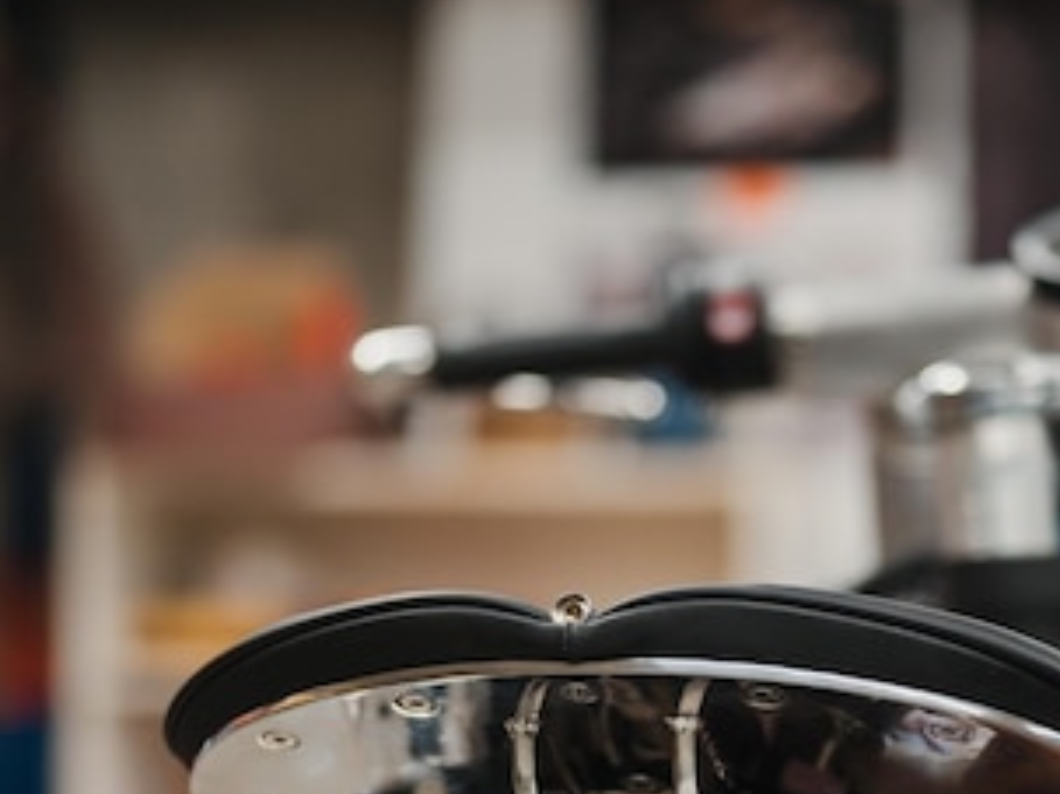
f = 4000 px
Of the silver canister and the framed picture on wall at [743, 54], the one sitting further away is the framed picture on wall.
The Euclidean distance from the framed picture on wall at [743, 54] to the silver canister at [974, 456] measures 2.9 m.
